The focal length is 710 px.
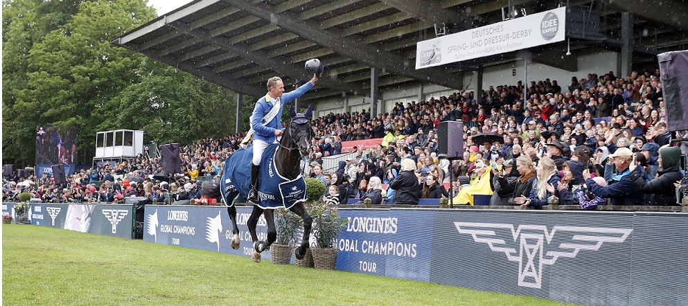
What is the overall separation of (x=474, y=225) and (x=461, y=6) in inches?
665

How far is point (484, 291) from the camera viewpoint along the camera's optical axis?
27.8 feet

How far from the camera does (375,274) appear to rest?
10.8m

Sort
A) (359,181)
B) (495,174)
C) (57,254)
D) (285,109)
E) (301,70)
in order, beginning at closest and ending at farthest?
(495,174) < (57,254) < (359,181) < (301,70) < (285,109)

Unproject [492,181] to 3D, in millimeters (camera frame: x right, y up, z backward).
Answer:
(2384, -462, -11461)

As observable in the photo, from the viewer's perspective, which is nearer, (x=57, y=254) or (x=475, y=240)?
(x=475, y=240)

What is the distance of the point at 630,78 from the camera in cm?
1847

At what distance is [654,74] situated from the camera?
19.1 m

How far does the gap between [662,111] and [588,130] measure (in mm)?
1455

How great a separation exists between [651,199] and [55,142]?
48.1 meters

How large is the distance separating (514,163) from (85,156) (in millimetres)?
48102

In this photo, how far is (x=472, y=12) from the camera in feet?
80.5

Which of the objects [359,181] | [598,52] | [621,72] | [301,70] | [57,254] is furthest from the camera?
[301,70]

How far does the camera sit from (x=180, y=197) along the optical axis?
20.1m

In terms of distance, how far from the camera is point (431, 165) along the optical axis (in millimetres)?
15352

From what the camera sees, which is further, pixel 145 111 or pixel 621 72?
pixel 145 111

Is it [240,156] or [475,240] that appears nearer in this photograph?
[475,240]

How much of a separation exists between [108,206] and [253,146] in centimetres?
1503

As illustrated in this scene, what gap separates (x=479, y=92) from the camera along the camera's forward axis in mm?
27844

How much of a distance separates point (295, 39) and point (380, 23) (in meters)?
5.74

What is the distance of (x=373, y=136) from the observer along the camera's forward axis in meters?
27.1

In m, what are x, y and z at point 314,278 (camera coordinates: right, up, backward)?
(-0.42, -1.78, -10.06)

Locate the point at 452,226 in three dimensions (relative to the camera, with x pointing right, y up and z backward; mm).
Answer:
(1412, -949, -9250)
